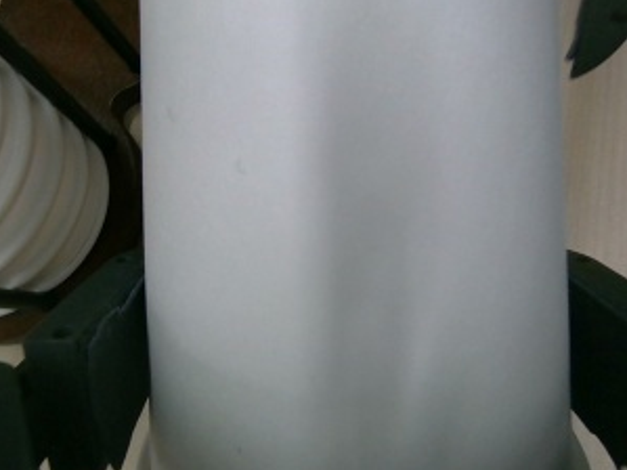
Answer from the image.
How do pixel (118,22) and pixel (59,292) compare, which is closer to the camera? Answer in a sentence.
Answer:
Depth-wise, of pixel (118,22) and pixel (59,292), the nearer is pixel (59,292).
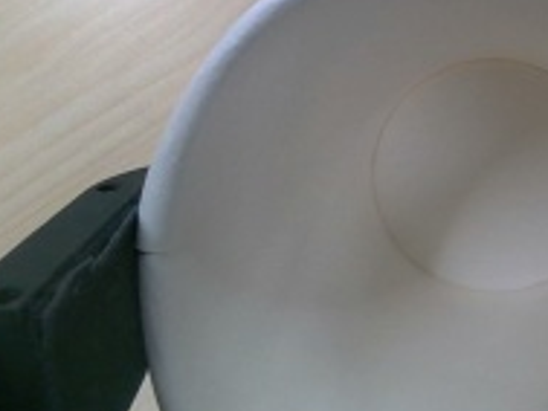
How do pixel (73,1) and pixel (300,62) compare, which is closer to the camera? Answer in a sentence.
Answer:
Depth-wise, of pixel (73,1) and pixel (300,62), the nearer is pixel (300,62).
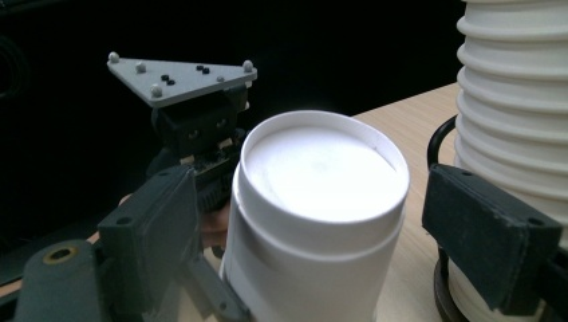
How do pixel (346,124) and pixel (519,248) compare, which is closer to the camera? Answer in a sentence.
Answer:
Depth-wise, of pixel (346,124) and pixel (519,248), the nearer is pixel (519,248).
